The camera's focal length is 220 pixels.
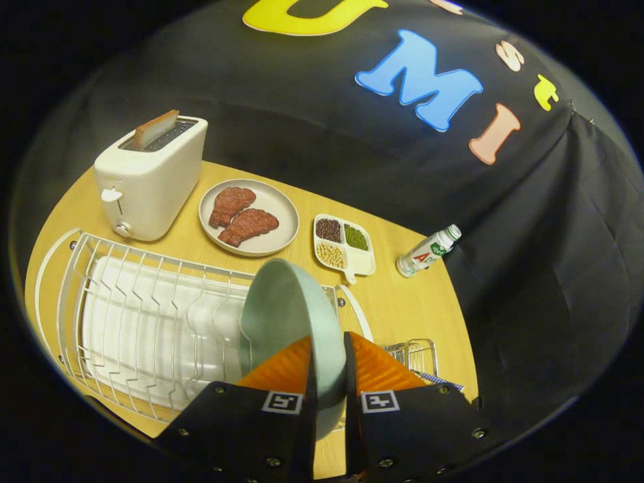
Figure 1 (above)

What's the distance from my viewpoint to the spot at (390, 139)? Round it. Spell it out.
Fifty-four centimetres
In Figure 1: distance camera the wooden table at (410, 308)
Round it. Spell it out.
Forty-seven centimetres
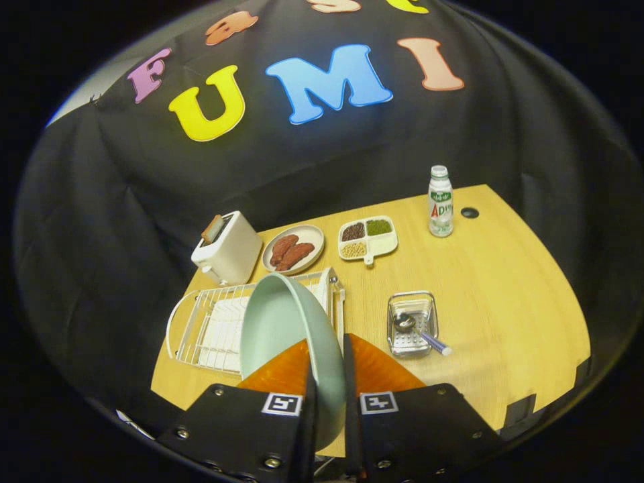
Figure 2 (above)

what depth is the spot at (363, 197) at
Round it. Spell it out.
Seventy-eight centimetres
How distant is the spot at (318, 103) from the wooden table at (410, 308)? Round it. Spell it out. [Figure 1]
Sixty-one centimetres
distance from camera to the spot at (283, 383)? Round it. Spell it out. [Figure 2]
Eight centimetres
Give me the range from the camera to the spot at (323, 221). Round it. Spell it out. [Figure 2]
Seventy-three centimetres
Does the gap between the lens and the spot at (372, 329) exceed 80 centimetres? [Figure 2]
No
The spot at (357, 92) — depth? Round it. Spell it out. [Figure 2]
Fifty-one centimetres
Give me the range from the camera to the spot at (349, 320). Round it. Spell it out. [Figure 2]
Forty-one centimetres
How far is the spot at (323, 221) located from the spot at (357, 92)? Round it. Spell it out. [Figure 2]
Fifty-one centimetres
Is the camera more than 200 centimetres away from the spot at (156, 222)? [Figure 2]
No
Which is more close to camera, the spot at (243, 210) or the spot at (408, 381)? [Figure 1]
The spot at (408, 381)
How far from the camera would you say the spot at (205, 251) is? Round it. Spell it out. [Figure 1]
Thirty-three centimetres
